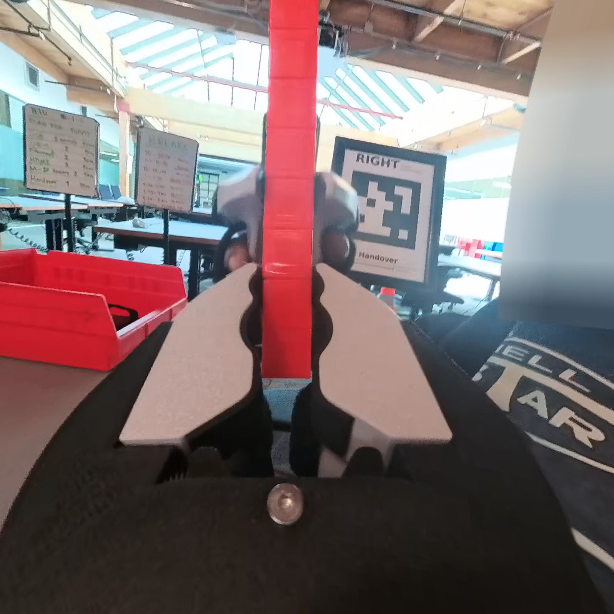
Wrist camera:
the depth at the dark garment near 558,420 in m? Answer in a sentence.
In this image, the depth of the dark garment near 558,420 is roughly 0.216 meters.
Estimate the distance from the camera to the framed sign near 389,209. Report lengths in m. Answer in a sentence.
Seen from the camera, the framed sign near 389,209 lies at a depth of 0.650 meters.
Looking at this photo, what's the depth of the red bin near 19,313 in m? Answer in a sentence.
The depth of the red bin near 19,313 is 0.346 meters.
In the actual world, the red bar near 289,161 is how far from the spot at pixel 47,23 in m? Answer in a sentence.
The actual distance between the red bar near 289,161 and the spot at pixel 47,23 is close to 6.243 meters.
Which is further off, the red bar near 289,161 or the spot at pixel 217,5? Answer in a sentence.
Of the pair the red bar near 289,161 and the spot at pixel 217,5, the one farther out is the spot at pixel 217,5.
In terms of distance from the camera, does the spot at pixel 47,23 exceed the spot at pixel 394,222? Reply YES or NO.
YES
How far off is the framed sign near 389,209 from the spot at pixel 375,150 in m? Answer in a sentence.
Measured point to point, the spot at pixel 375,150 and the framed sign near 389,209 are 0.133 meters apart.
i need the depth for the spot at pixel 168,45
Report lengths in m. Answer in a sentence.
In camera coordinates, the spot at pixel 168,45 has a depth of 4.497 meters.
